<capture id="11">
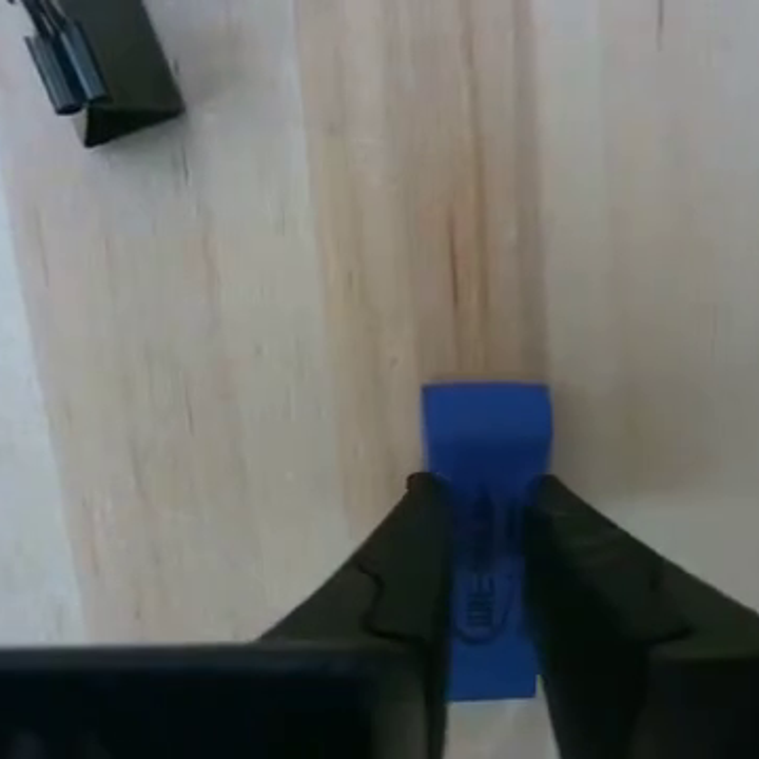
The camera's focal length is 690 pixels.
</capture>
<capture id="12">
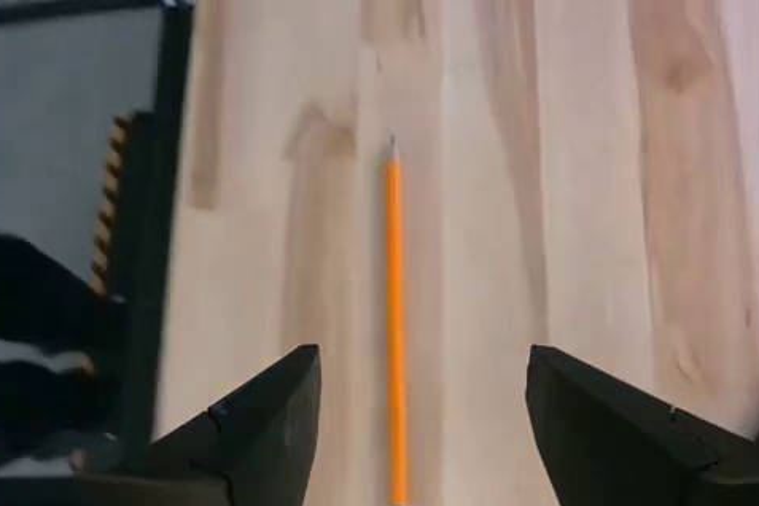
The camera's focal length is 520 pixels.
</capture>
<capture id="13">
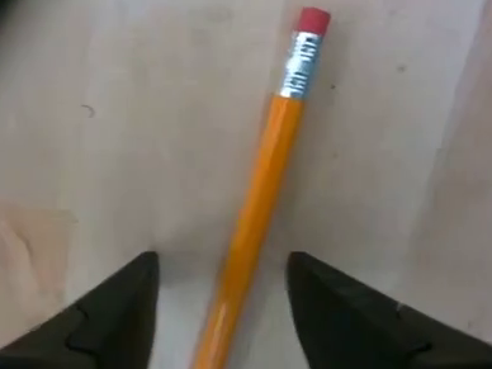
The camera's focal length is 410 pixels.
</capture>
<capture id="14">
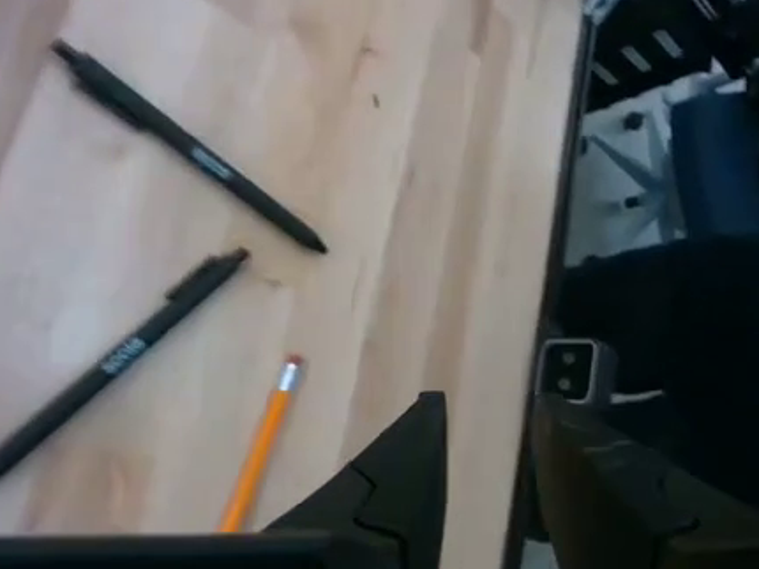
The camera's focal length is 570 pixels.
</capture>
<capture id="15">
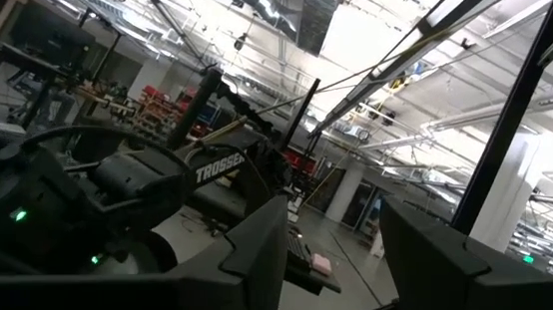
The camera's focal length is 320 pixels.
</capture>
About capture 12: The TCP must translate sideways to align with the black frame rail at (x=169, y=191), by 12.8 cm to the left.
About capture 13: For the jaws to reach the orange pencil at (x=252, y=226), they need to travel 0.6 cm to the right, 1.6 cm up and 0.7 cm back.
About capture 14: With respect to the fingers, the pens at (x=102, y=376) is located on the left.
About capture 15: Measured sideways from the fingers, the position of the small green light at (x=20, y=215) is 20.1 cm to the left.
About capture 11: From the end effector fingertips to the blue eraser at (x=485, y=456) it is 1.8 cm.
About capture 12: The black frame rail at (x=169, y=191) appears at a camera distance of 28.2 cm.
